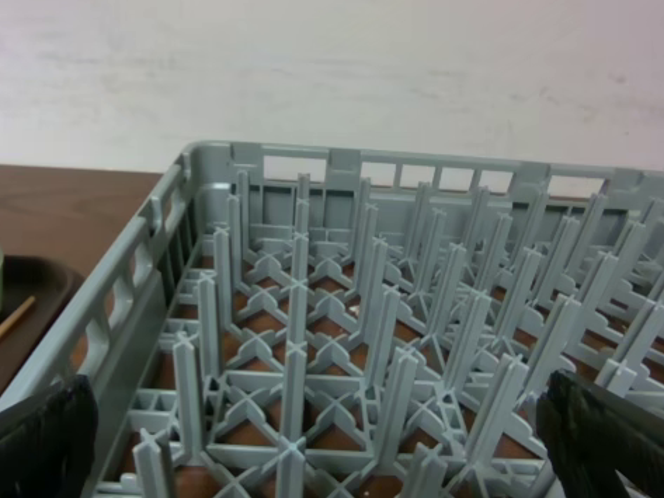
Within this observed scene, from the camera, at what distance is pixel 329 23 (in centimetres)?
52.7

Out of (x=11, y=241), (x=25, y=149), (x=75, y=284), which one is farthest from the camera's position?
(x=25, y=149)

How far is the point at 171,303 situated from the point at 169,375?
6.5 cm

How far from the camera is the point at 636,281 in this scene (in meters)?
0.46

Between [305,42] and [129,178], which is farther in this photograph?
[129,178]

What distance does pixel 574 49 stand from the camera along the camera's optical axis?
1.799 ft

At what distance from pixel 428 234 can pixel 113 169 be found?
44.2 centimetres

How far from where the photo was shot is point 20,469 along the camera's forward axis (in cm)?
7.2

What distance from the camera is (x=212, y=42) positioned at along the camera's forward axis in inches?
20.94

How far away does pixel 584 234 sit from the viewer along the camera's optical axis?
439 mm

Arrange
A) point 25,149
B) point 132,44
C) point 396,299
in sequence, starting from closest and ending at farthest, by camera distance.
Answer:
point 396,299, point 132,44, point 25,149

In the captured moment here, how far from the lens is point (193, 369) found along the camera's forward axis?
22.0cm

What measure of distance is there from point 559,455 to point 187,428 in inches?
7.78

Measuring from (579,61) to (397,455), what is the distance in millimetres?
520

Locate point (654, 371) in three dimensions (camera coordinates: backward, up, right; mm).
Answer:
(-353, -92, 243)

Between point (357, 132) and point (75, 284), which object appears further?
point (357, 132)

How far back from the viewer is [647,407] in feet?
1.01

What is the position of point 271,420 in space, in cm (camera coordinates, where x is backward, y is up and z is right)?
(-27.6, -10.4, -3.7)

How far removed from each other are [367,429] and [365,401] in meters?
0.02

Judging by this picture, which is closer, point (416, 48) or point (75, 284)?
point (75, 284)

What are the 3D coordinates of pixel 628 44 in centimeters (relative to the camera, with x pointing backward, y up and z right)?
(-54.6, 24.1, 34.8)

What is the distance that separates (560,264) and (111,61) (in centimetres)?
54.2

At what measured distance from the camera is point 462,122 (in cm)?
58.6
